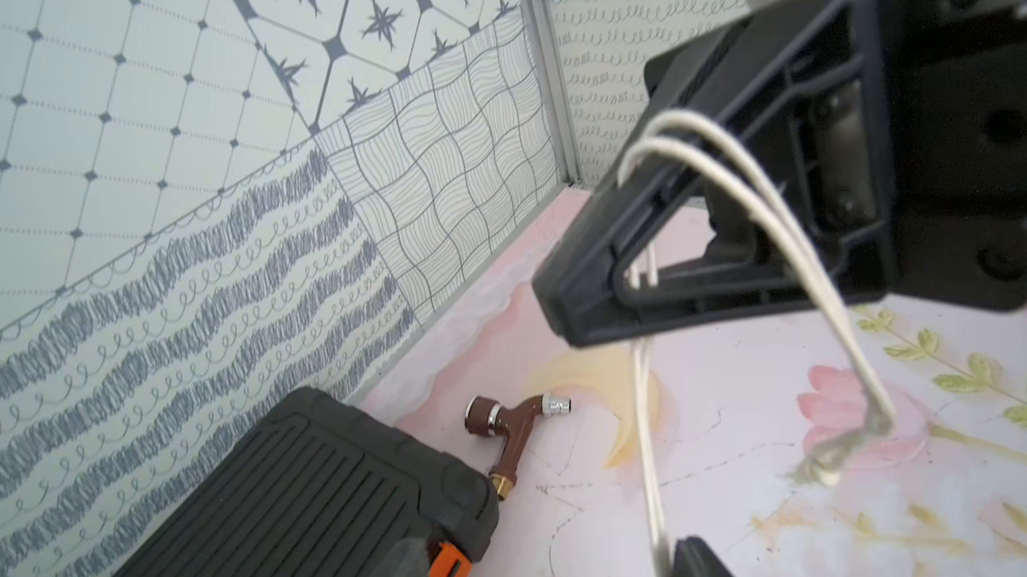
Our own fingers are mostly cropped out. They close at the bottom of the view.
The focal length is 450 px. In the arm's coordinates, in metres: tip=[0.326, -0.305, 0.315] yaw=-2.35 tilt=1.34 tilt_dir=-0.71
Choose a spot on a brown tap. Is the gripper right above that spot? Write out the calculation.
Brown tap: pixel (488, 421)
Where the gripper would land: below the picture
Error right in the picture ~ -0.141 m
Error up in the picture ~ 0.243 m
Picture right, in the arm's axes = (cos(yaw), sin(yaw)) = (cos(-2.35), sin(-2.35)) = (-0.703, -0.711)
Picture up, in the arm's axes = (-sin(yaw), cos(yaw)) = (0.711, -0.703)
Move = error right * picture right + error up * picture up = -0.141 * (-0.703, -0.711) + 0.243 * (0.711, -0.703) = (0.272, -0.071) m
New position = tip + move = (0.326, -0.305) + (0.272, -0.071) = (0.598, -0.376) m
Distance to move = sqrt(0.272**2 + (-0.071)**2) = 0.281 m
Lined up (within 0.02 m)? 0.281 >= 0.02, so no
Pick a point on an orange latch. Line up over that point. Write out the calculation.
Orange latch: pixel (452, 565)
Where the gripper would land: below the picture
Error right in the picture ~ -0.149 m
Error up in the picture ~ 0.106 m
Picture right, in the arm's axes = (cos(yaw), sin(yaw)) = (cos(-2.35), sin(-2.35)) = (-0.703, -0.711)
Picture up, in the arm's axes = (-sin(yaw), cos(yaw)) = (0.711, -0.703)
Move = error right * picture right + error up * picture up = -0.149 * (-0.703, -0.711) + 0.106 * (0.711, -0.703) = (0.180, 0.031) m
New position = tip + move = (0.326, -0.305) + (0.180, 0.031) = (0.506, -0.274) m
Distance to move = sqrt(0.180**2 + 0.031**2) = 0.183 m
Lined up already (within 0.02 m)? 0.183 >= 0.02, so no
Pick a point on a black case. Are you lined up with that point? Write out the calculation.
Black case: pixel (327, 484)
Where the gripper would land: below the picture
Error right in the picture ~ -0.266 m
Error up in the picture ~ 0.170 m
Picture right, in the arm's axes = (cos(yaw), sin(yaw)) = (cos(-2.35), sin(-2.35)) = (-0.703, -0.711)
Picture up, in the arm's axes = (-sin(yaw), cos(yaw)) = (0.711, -0.703)
Move = error right * picture right + error up * picture up = -0.266 * (-0.703, -0.711) + 0.170 * (0.711, -0.703) = (0.308, 0.070) m
New position = tip + move = (0.326, -0.305) + (0.308, 0.070) = (0.634, -0.235) m
Distance to move = sqrt(0.308**2 + 0.070**2) = 0.316 m
Lined up (within 0.02 m)? 0.316 >= 0.02, so no
